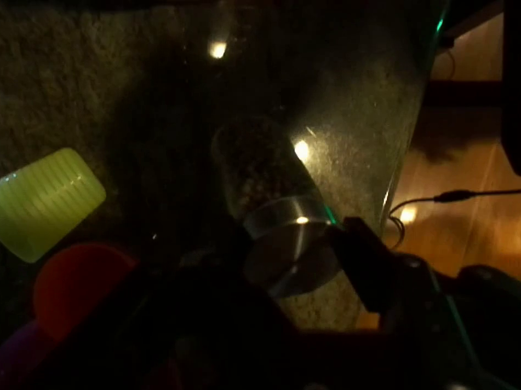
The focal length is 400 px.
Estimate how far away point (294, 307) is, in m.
0.406
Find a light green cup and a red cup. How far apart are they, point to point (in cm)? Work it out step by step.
Light green cup: pixel (34, 204), depth ≈ 33.2 cm
Red cup: pixel (87, 268), depth ≈ 31.2 cm
Difference in the image plane ≈ 7.1 cm
Depth difference = 33.2 - 31.2 = 2.0 cm
Total distance = √(difference in the image plane² + depth difference²) = √(7.1² + 2.0²) = 7.4 cm
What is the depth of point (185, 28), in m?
0.393
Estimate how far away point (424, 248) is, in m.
1.387
